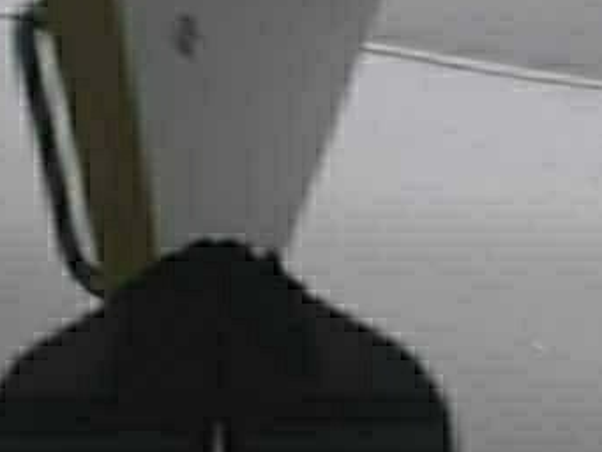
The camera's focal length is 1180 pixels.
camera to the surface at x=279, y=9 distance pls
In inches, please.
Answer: 12.6 in
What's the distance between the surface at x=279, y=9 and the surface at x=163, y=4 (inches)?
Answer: 4.1 in
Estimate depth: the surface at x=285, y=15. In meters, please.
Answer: 0.326 m
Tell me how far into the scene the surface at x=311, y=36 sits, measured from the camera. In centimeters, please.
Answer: 37.1 cm
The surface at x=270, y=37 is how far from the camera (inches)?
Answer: 12.3 in
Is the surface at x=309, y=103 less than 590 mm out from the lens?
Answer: yes
